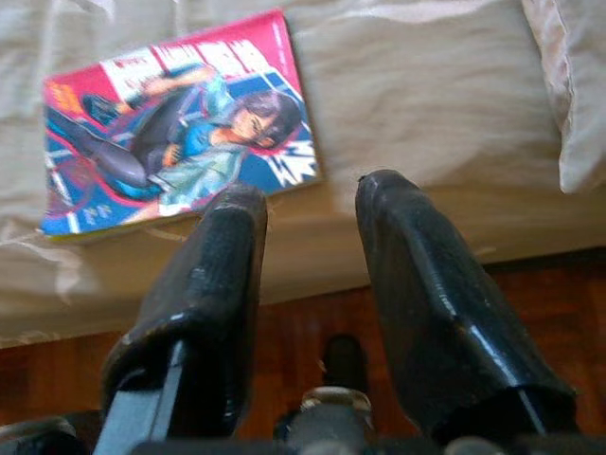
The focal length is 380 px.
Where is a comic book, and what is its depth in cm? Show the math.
Location: (158, 125)
Edges: (46, 157), (301, 95)
Size in the image = √((301 - 46)² + (157 - 95)²) = 262 px
Actual size ≈ 20.8 cm
Distance from the camera = focal length × actual size / size in the image = 380 × 20.8 / 262 = 30.2 cm
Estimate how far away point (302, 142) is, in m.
0.273
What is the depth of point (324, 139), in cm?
27.8
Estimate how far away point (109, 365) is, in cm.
6.3
